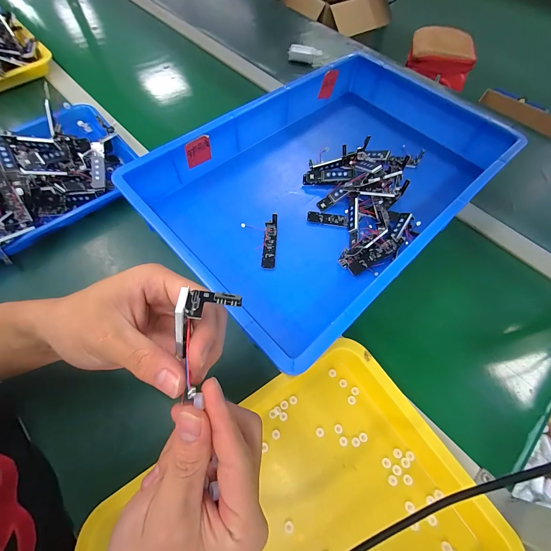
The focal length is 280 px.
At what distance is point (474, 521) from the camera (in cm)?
26.6

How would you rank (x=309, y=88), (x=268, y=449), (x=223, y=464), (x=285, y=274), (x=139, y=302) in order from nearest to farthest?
1. (x=223, y=464)
2. (x=139, y=302)
3. (x=268, y=449)
4. (x=285, y=274)
5. (x=309, y=88)

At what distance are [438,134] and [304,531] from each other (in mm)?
683

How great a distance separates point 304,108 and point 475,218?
14.90 inches

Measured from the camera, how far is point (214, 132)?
0.451 metres

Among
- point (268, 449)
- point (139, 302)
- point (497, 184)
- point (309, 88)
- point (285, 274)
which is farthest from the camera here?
point (497, 184)

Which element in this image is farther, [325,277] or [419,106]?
[419,106]

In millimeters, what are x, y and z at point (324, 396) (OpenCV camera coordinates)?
(58, 142, 325)

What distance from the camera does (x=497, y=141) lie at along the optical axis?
1.578ft

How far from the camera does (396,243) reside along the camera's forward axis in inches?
15.64

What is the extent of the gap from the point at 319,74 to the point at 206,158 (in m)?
0.284

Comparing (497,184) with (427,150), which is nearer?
(427,150)

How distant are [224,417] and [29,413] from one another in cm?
30.8

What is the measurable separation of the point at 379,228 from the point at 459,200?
108 mm

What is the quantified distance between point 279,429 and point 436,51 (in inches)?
77.58

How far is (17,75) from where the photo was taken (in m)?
0.571

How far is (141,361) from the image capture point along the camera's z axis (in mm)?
152

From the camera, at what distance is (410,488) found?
283 millimetres

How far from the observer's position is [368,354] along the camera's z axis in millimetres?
320

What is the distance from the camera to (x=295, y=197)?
0.464 m

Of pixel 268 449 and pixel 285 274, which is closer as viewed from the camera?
pixel 268 449

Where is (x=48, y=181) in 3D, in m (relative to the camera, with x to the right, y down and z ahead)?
(-0.335, -0.138, 0.409)

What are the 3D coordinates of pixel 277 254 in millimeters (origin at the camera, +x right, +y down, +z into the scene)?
(2, -30, 408)
